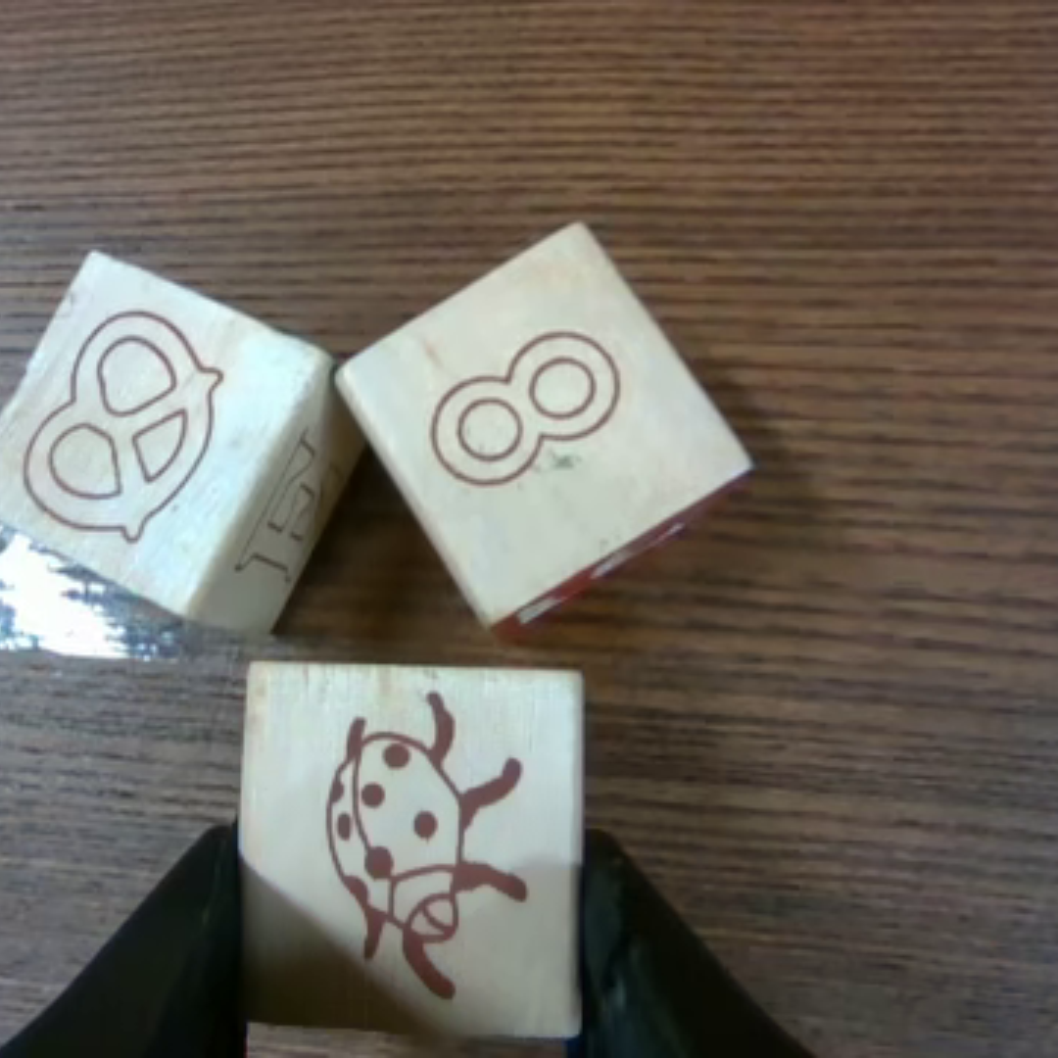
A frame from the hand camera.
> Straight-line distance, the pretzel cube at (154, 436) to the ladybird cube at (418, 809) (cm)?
4.5 cm
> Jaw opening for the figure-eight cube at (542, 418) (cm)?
3.0 cm
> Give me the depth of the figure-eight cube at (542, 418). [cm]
9.3 cm
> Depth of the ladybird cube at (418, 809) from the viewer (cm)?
8.3 cm
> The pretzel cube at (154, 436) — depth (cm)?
9.7 cm
